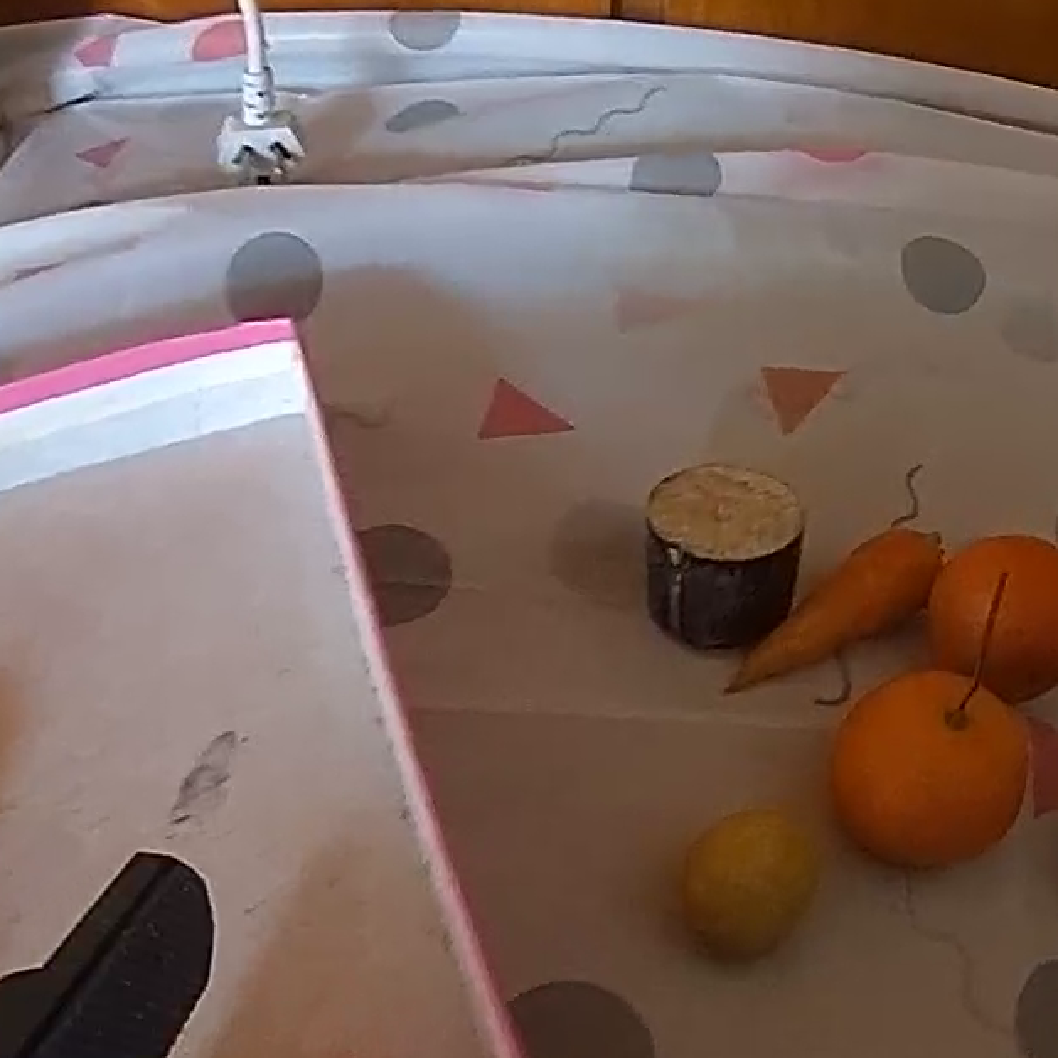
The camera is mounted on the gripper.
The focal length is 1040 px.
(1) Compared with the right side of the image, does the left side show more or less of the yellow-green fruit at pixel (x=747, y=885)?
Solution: Less.
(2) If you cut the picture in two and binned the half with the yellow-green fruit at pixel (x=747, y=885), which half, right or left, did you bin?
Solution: Right.
